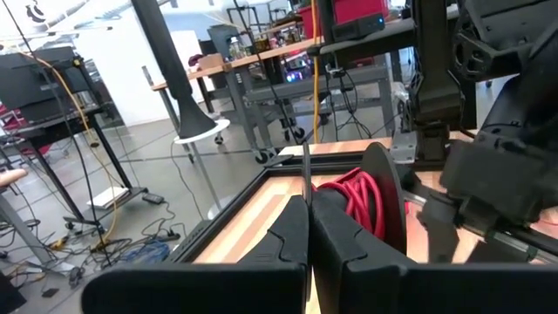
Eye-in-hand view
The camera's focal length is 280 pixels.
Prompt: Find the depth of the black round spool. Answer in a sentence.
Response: It's about 11.4 cm away.

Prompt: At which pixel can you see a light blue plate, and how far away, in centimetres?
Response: No light blue plate in view, so I can't say.

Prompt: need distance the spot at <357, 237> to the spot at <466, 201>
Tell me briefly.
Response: 17.7 cm or so.

